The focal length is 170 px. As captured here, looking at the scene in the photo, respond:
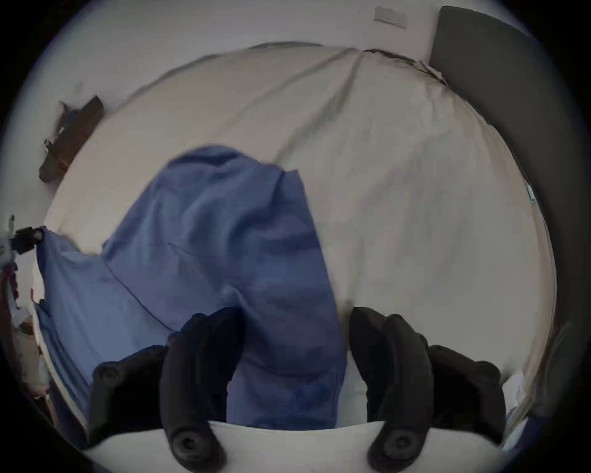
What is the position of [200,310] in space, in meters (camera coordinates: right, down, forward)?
(-0.067, 0.052, 0.105)

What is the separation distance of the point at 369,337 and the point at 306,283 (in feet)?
0.15

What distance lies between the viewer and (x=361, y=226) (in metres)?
0.11

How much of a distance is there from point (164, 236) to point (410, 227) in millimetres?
196

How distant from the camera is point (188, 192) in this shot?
126 mm

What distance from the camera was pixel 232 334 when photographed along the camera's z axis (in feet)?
0.29

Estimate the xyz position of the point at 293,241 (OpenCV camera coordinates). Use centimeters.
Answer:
(-0.1, 0.3, 10.8)

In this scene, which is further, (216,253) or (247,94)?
(247,94)

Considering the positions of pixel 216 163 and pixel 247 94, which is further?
pixel 247 94

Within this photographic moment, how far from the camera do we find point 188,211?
4.65 inches

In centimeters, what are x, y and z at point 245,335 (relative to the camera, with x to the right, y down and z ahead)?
(-3.3, 6.5, 10.1)

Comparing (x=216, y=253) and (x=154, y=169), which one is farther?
(x=154, y=169)

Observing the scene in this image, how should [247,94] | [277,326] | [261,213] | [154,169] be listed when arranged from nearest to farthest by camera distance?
[277,326] < [261,213] < [154,169] < [247,94]

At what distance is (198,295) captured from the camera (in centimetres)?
10.8

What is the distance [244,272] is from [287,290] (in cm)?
2.9

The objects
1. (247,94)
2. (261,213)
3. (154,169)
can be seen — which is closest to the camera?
(261,213)

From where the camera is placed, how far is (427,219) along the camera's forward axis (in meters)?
0.11

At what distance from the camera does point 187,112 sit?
0.19m

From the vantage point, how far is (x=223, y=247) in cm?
10.8

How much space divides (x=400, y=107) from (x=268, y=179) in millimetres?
240

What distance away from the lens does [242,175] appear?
127mm

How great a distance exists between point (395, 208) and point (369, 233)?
0.03 metres

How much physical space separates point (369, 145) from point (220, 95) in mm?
239
